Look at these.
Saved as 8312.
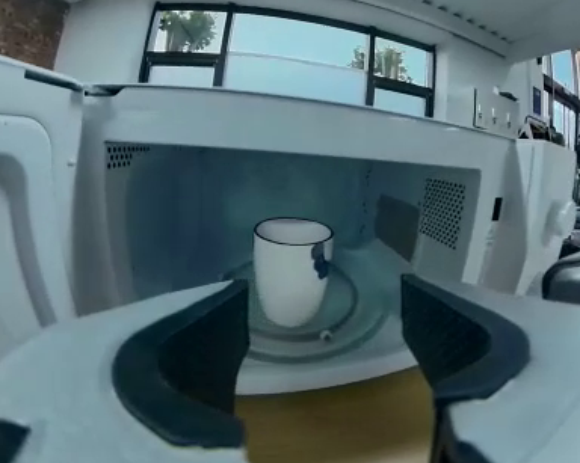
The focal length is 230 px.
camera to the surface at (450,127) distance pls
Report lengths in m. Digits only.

0.13

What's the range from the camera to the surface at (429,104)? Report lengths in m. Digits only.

2.14

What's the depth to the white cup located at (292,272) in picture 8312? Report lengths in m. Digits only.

0.20

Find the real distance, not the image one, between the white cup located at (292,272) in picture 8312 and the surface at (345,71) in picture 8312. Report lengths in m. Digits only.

2.59

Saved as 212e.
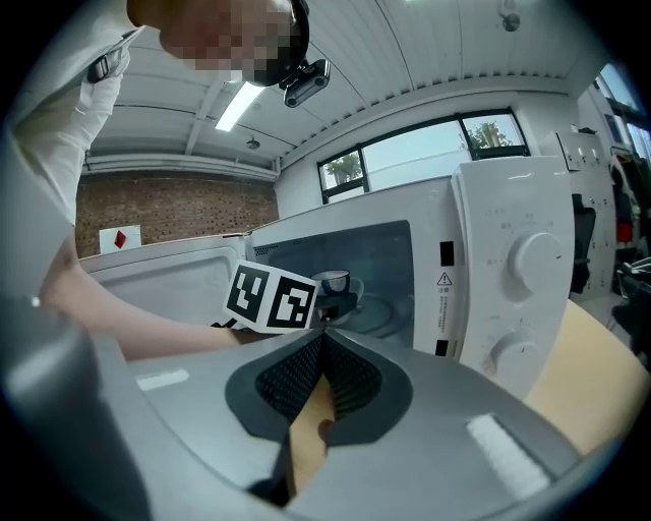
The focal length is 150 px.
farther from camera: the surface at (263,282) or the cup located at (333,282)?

cup located at (333,282)

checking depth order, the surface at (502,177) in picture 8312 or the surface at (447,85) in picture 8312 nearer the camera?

surface at (502,177) in picture 8312

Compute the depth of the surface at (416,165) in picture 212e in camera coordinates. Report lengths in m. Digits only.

1.85

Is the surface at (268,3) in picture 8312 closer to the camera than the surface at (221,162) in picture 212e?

Yes.

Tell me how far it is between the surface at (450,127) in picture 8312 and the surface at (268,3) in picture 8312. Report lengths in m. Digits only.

2.78

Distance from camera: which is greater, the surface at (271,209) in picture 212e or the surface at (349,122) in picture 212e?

surface at (271,209) in picture 212e

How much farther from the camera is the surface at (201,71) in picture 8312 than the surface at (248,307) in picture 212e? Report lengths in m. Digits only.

1.80

